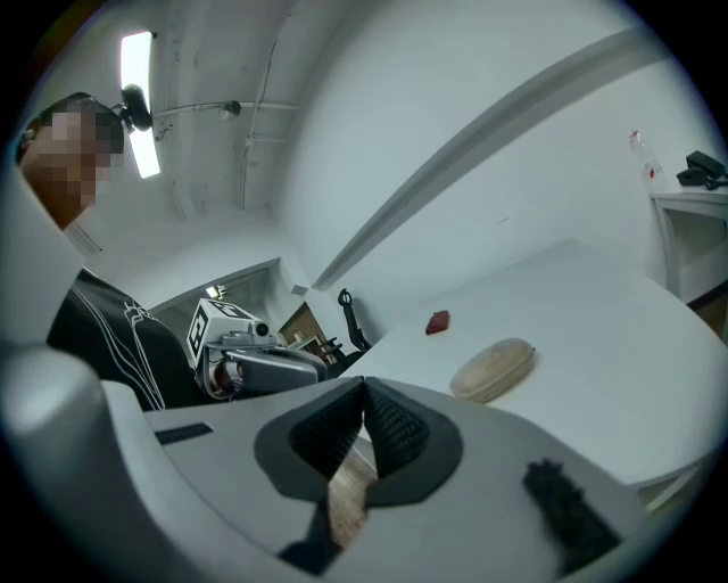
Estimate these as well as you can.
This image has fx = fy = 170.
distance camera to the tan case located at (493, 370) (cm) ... 20.9
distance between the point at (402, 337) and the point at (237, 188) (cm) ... 285.8
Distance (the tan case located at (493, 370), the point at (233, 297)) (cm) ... 521.1
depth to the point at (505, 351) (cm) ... 21.4
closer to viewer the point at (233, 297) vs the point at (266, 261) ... point at (266, 261)
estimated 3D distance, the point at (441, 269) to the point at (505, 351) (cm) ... 94.4
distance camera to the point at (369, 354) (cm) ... 75.8
